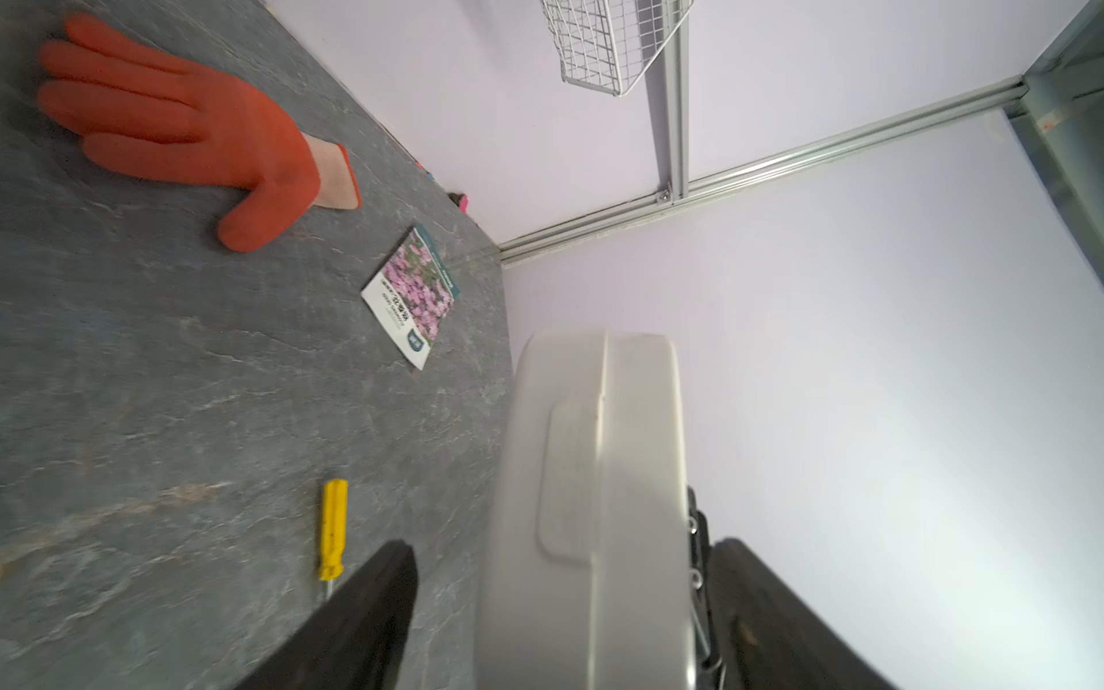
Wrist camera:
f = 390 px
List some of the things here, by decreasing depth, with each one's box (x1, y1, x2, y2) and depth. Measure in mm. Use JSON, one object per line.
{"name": "flower seed packet", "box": [361, 224, 459, 370], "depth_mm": 478}
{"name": "yellow screwdriver", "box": [319, 480, 348, 599], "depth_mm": 303}
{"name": "orange rubber glove", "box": [37, 13, 321, 252], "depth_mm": 235}

